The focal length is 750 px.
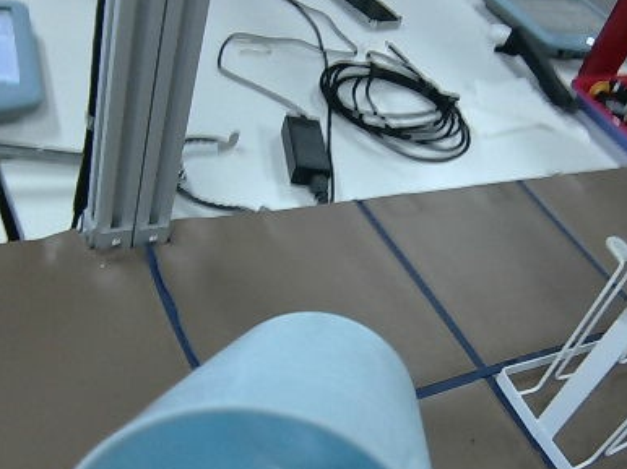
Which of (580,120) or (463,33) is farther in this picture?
(463,33)

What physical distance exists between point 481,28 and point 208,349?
1015mm

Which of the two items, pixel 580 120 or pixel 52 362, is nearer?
pixel 52 362

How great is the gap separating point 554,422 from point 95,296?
38.1cm

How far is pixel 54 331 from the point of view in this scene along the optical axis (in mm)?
575

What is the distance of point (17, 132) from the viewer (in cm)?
84.2

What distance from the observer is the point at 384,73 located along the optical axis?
45.15 inches

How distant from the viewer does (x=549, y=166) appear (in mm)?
1105

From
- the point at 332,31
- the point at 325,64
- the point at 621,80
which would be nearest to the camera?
the point at 325,64

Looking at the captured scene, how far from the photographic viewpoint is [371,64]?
1146mm

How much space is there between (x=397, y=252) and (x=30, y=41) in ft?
1.642

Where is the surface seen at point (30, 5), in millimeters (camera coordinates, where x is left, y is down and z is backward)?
(365, -296, -1036)

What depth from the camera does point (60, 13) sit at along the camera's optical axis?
1042mm

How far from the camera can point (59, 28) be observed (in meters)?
1.015

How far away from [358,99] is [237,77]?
0.559 feet

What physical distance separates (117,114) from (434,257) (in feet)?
1.135

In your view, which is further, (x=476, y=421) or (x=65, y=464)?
(x=476, y=421)

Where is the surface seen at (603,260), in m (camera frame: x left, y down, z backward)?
(-0.330, 0.029, -0.832)

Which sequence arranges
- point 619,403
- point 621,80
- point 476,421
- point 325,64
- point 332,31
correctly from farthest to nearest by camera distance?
point 621,80 > point 332,31 > point 325,64 > point 619,403 > point 476,421

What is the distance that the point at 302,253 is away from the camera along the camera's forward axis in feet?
2.318

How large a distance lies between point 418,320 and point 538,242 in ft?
0.722

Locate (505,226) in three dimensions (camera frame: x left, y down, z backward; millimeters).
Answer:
(-215, -9, -830)

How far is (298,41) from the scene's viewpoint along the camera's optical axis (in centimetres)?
116.8
